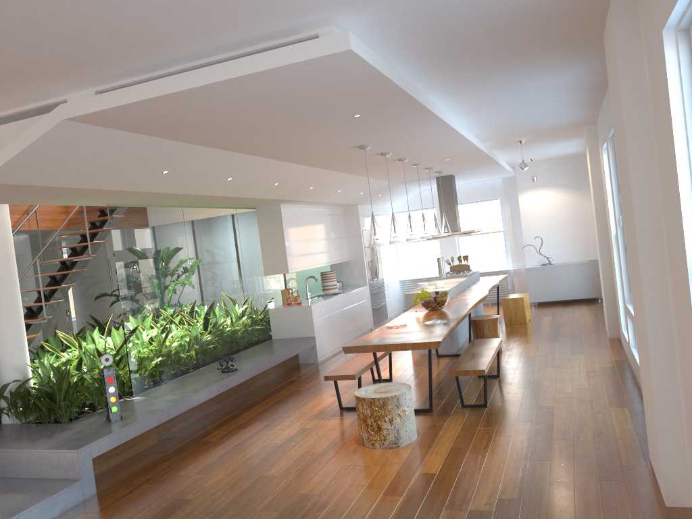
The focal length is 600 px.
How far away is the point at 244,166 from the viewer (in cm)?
580

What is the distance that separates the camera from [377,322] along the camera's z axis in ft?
35.9

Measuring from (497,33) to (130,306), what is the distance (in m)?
4.29

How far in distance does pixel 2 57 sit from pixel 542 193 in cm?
1016

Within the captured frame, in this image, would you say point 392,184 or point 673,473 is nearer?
point 673,473

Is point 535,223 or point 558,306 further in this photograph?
point 535,223

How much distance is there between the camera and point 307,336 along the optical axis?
8.39 m

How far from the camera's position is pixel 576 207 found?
37.1 ft

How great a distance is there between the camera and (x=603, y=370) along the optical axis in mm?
6102

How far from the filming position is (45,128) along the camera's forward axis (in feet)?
11.6

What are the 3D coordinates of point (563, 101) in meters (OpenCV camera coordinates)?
(2.09, -1.52, 5.78)

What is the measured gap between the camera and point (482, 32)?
11.2ft

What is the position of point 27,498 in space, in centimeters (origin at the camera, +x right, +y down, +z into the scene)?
(-216, 162, 407)

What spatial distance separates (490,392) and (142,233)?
387cm

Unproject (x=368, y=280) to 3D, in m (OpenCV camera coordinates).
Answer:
(0.41, 0.38, 10.74)

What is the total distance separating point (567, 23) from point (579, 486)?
2.71 m

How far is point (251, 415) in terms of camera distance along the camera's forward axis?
19.8 feet

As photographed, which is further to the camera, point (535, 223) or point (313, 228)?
point (535, 223)

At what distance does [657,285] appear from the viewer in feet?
10.3

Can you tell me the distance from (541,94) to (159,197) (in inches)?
145

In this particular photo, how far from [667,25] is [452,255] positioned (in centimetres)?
1035

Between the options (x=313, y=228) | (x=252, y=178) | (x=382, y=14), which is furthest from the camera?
(x=313, y=228)

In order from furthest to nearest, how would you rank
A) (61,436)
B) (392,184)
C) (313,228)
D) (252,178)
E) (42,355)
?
(392,184)
(313,228)
(42,355)
(252,178)
(61,436)
